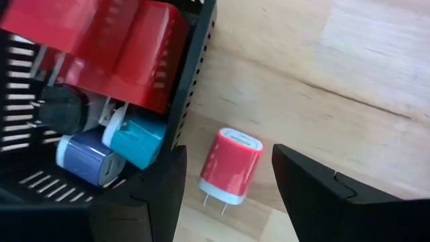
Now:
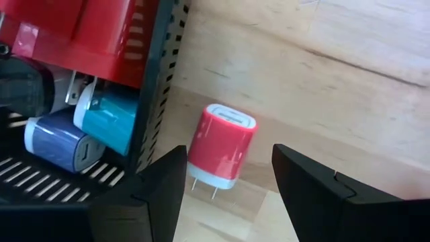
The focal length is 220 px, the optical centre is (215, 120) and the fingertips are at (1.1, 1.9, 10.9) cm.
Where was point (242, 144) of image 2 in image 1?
[250, 163]
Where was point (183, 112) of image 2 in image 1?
[198, 134]
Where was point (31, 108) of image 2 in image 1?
[67, 127]
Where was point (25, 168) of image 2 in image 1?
[54, 181]
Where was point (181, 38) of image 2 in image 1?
[199, 71]
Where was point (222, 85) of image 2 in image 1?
[234, 112]
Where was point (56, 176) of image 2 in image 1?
[81, 189]
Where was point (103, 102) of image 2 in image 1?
[130, 124]
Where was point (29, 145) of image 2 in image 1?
[60, 160]
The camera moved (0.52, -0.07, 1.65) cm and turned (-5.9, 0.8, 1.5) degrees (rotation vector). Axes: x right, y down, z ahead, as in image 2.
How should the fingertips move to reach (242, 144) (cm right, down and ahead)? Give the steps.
Match in image 1: (250, 163)
Lens distortion: small
Without the rotation = (250, 163) rotated by (5.9, -0.8, -1.5) degrees = (247, 139)
Shift in x = 247 - 242 = 5 px, too small to triangulate
Depth: about 10.8 cm
Right of the camera = (x - centre x) * depth / focal length = (242 - 215) * 10.8 / 220 = 1.3 cm
Down from the camera = (y - centre y) * depth / focal length = (144 - 120) * 10.8 / 220 = 1.2 cm
From the fingertips = (right, down, depth) - fingertips = (1.3, 1.2, 10.8) - (1.1, 1.9, 10.9) = (0.2, -0.7, -0.1) cm
Would the fingertips close on that exact spot? yes
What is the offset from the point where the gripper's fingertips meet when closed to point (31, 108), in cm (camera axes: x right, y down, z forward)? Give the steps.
Match in image 1: (67, 127)
Lens distortion: small
Without the rotation = (67, 127) rotated by (5.9, -0.8, -1.5) degrees = (62, 108)
Shift in x = 62 - 31 = 31 px
Pixels from centre = 62 - 215 = -153 px
Depth = (focal length * move right - pixels from centre * move ahead) / shift = (220 * 0.52 - (-153) * 1.65) / 31 = (114.4 - (-252.45)) / 31 = 366.85 / 31 = 11.8 cm
Right of the camera = (x - centre x) * depth / focal length = (31 - 215) * 11.8 / 220 = -9.9 cm
Down from the camera = (y - centre y) * depth / focal length = (108 - 120) * 11.8 / 220 = -0.6 cm
From the fingertips = (right, down, depth) - fingertips = (-9.9, -0.6, 11.8) - (1.1, 1.9, 10.9) = (-11.0, -2.5, 0.9) cm
Would the fingertips close on that exact spot? no
